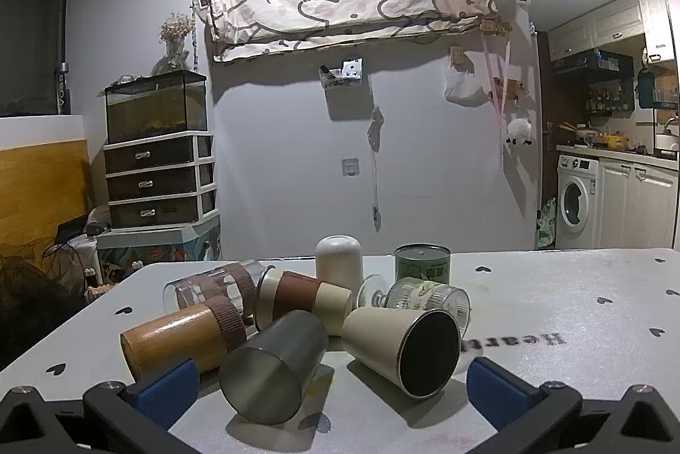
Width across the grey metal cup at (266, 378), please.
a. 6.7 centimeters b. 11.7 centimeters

a

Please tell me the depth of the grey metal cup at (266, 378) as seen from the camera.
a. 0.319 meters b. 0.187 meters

a

